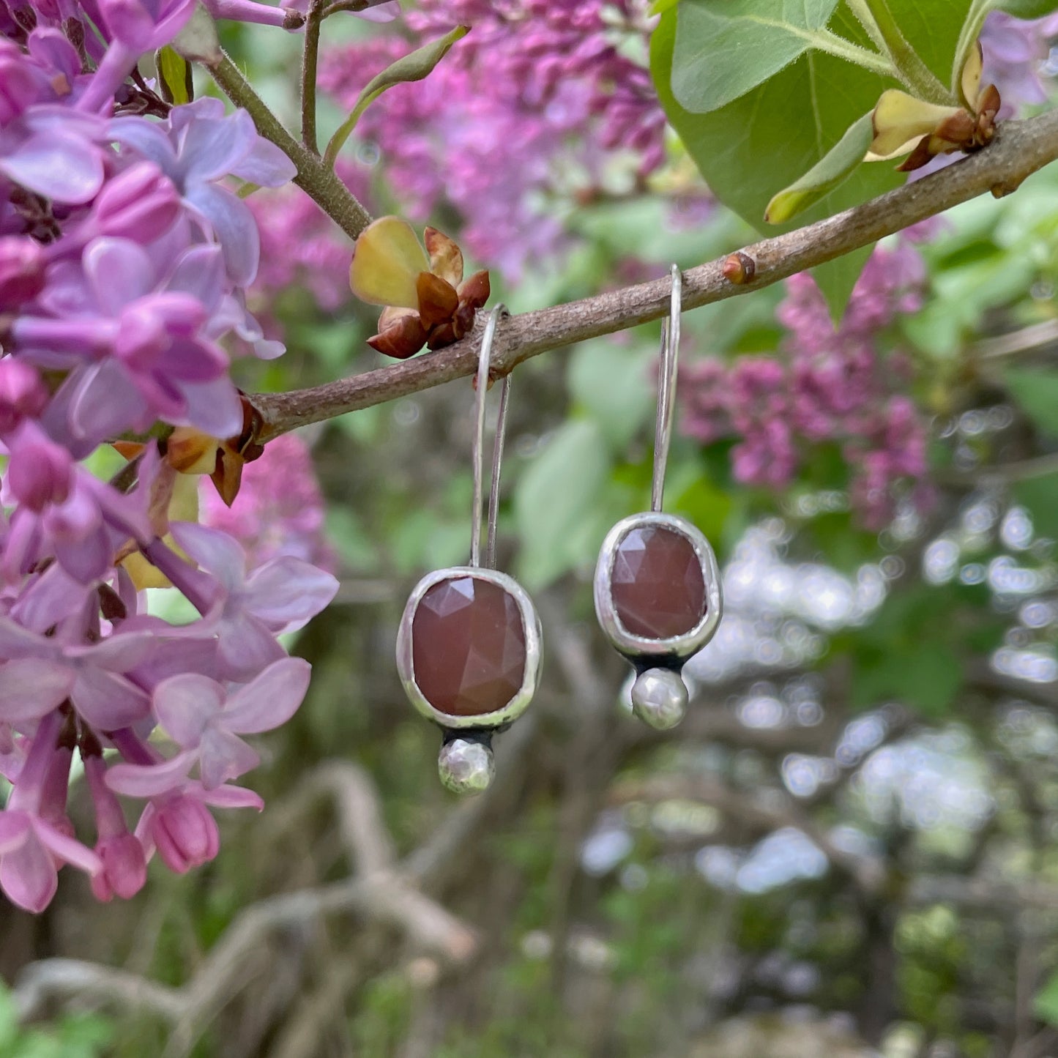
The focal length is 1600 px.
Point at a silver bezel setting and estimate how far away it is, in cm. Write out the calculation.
Position in the image: (530, 651)
Edge pixels: (465, 566), (475, 727)
Size in the image = sqrt((475 - 465)^2 + (727 - 566)^2) = 161 px
Real size ≈ 1.2 cm
Distance from the camera = focal length * real size / size in the image = 1600 * 1.2 / 161 = 11.9 cm
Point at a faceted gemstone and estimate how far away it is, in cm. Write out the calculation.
Position in the image: (468, 646)
Edge pixels: (465, 577), (472, 715)
Size in the image = sqrt((472 - 465)^2 + (715 - 577)^2) = 138 px
Real size ≈ 1.0 cm
Distance from the camera = focal length * real size / size in the image = 1600 * 1.0 / 138 = 11.6 cm
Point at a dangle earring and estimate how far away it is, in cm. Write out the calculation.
Position in the image: (473, 632)
Edge pixels: (460, 793), (498, 306)
Size in the image = sqrt((498 - 460)^2 + (793 - 306)^2) = 488 px
Real size ≈ 3.5 cm
Distance from the camera = focal length * real size / size in the image = 1600 * 3.5 / 488 = 11.5 cm
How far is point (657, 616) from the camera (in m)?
0.114
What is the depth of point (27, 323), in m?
0.099
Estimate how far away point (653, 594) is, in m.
0.114
